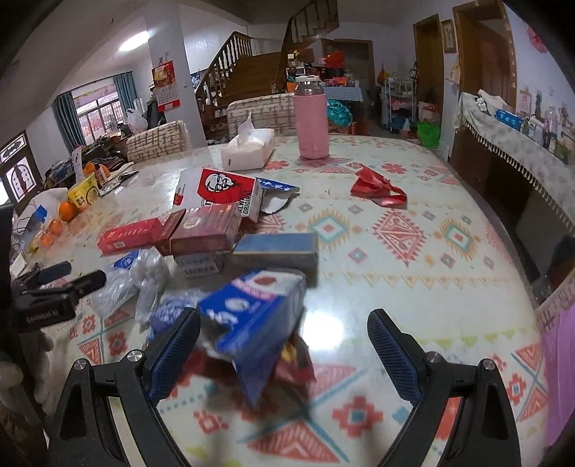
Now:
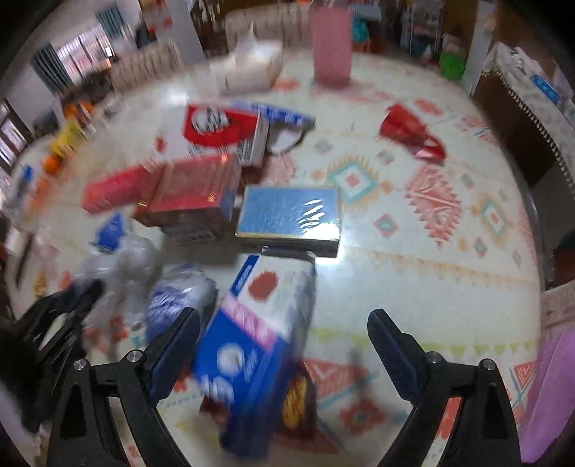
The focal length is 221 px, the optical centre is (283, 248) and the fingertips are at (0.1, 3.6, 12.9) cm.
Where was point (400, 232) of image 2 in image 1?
[369, 258]
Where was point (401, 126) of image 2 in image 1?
[369, 184]
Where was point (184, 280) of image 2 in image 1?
[190, 295]
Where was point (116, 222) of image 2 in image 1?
[131, 257]
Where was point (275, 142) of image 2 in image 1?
[267, 205]
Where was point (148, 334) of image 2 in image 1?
[153, 330]
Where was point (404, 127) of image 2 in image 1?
[371, 184]
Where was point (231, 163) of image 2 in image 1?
[234, 210]
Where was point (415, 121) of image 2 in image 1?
[380, 178]
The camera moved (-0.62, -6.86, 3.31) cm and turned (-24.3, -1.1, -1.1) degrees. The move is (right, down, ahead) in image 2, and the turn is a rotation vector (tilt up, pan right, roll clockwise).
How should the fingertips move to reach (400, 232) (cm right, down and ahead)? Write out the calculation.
Match in image 1: (369, 258)
Lens distortion: significant, but it mostly cancels in the depth
Without the rotation = (369, 258) rotated by (24.3, 1.1, 1.1) degrees = (381, 162)
Shift in y = 162 − 232 = -70 px
Pixels from centre = 162 − 248 = -86 px
Depth = (focal length × move down − pixels from centre × move ahead) ÷ shift = (221 × (-6.86) − (-86) × 3.31) ÷ (-70) = (-1516.06 − (-284.66)) ÷ (-70) = -1231.4 ÷ (-70) = 17.6 cm
Right of the camera ≈ 10.3 cm
Down from the camera ≈ -1.4 cm
Offset = (right, down, depth) − fingertips = (10.3, -1.4, 17.6) − (0.1, 3.6, 12.9) = (10.2, -5.0, 4.7) cm
Would closing now pinch that exact spot? no
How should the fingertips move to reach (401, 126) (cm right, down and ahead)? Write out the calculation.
Match in image 1: (369, 184)
Lens distortion: too large to triangulate
Estimated depth ≈ 21.9 cm
Right of the camera ≈ 14.9 cm
Down from the camera ≈ -15.3 cm
Offset = (right, down, depth) − fingertips = (14.9, -15.3, 21.9) − (0.1, 3.6, 12.9) = (14.8, -18.9, 9.0) cm
Would closing now pinch that exact spot? no
